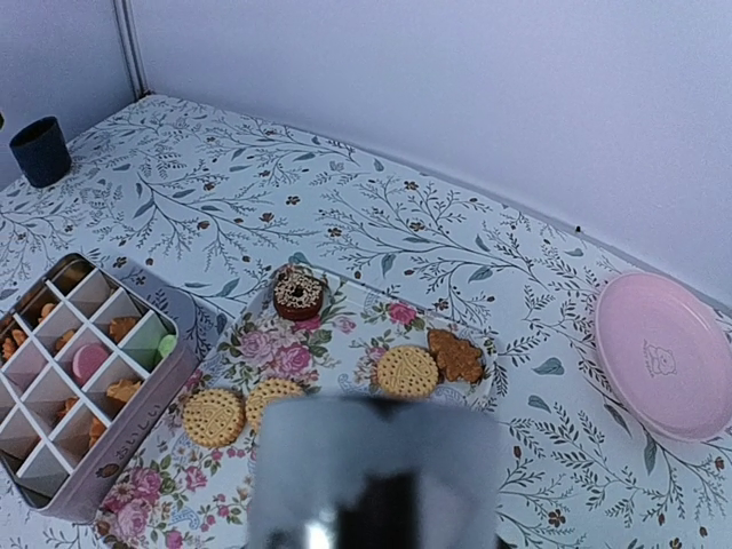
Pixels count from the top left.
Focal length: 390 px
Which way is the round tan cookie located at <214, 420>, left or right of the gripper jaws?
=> Left
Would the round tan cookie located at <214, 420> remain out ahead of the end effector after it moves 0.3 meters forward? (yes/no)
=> No
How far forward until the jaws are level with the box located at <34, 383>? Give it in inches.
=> 3.9 inches
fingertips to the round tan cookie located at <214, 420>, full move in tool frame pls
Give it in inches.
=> Left 4.4 inches / down 4.7 inches / forward 4.9 inches
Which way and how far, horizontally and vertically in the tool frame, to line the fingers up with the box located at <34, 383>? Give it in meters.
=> Left 0.260 meters / down 0.085 meters
